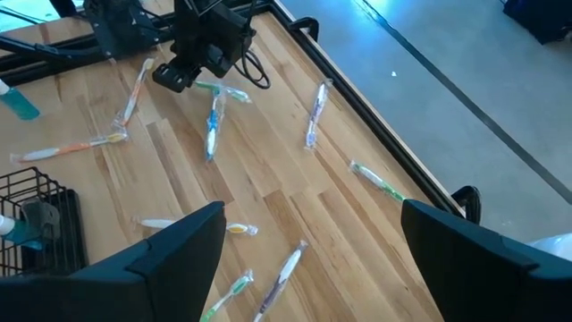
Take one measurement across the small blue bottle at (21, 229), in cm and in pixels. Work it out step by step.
Physical size ≈ 3.2 cm
Edges: (17, 244), (24, 221)
Apparent size = √((24 - 17)² + (244 - 221)²) = 24 px
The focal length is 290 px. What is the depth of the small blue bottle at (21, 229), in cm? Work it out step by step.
Depth = focal length · physical size / apparent size = 290 · 3.2 / 24 = 38.7 cm
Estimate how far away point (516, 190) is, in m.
1.597
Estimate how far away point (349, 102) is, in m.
0.646
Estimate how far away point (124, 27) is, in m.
0.640
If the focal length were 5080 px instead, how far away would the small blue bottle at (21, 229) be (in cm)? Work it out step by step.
Depth = focal length · physical size / apparent size = 5080 · 3.2 / 24 = 677.3 cm
